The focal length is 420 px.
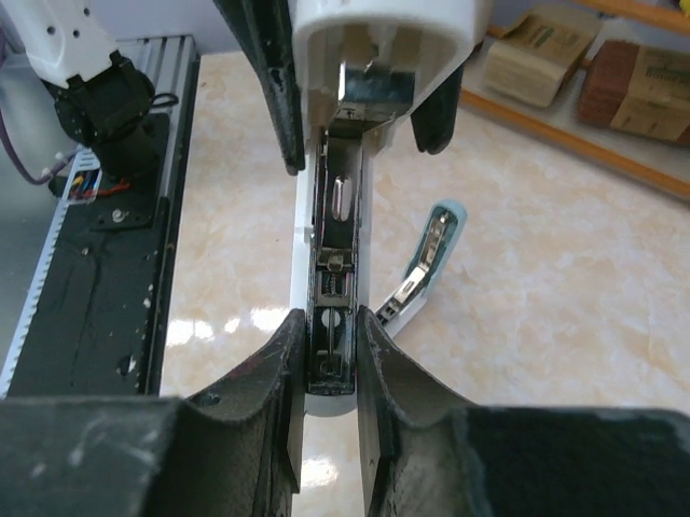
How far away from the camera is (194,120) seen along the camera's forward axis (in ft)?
1.92

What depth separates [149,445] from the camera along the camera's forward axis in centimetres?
3.2

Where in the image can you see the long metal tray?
(329, 248)

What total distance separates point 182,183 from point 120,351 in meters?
0.22

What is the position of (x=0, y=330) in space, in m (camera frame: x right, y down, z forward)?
(-0.340, 0.067, 0.412)

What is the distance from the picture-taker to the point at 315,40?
7.1cm

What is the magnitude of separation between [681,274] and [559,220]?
13.0 centimetres

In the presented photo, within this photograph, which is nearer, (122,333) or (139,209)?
(122,333)

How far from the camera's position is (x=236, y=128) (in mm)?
572

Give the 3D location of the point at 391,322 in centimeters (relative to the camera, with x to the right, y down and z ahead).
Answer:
(4.3, 5.5, 38.5)

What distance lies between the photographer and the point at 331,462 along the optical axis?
344 millimetres

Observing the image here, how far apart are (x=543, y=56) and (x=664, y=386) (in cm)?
40.2

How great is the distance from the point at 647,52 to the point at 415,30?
616mm

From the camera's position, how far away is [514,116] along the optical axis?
0.53 m

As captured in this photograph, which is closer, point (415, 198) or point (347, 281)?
point (347, 281)

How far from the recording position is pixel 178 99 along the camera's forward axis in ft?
1.98

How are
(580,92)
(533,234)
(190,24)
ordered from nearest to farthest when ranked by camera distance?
(533,234) < (580,92) < (190,24)

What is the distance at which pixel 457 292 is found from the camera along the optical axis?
427mm
